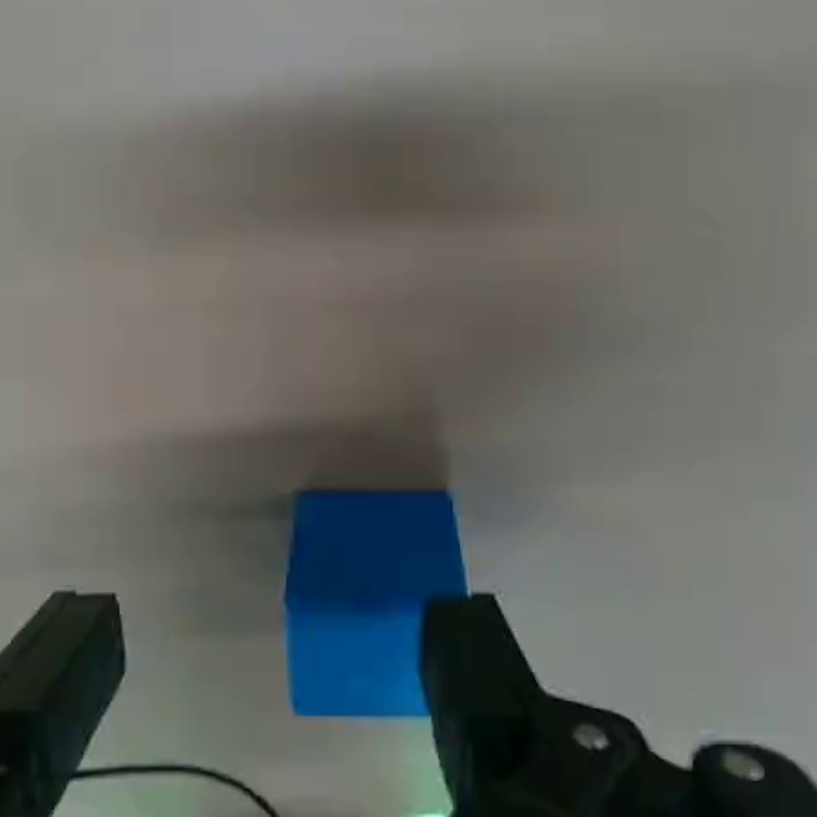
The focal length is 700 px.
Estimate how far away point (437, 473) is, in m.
0.22
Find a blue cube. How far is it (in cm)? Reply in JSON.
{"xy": [374, 553], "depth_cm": 19.7}
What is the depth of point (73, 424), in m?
0.22
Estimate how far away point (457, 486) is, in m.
0.22
